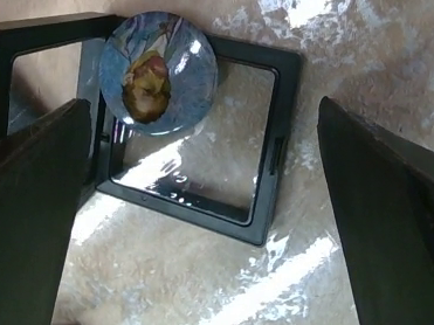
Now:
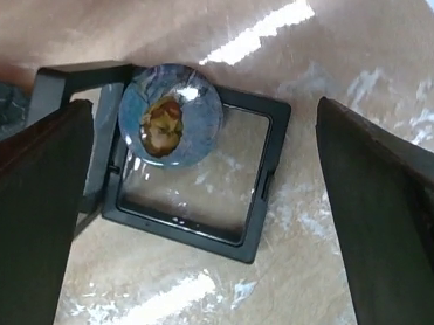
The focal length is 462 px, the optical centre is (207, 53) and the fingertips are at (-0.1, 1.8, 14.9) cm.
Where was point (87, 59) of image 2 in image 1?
[43, 15]
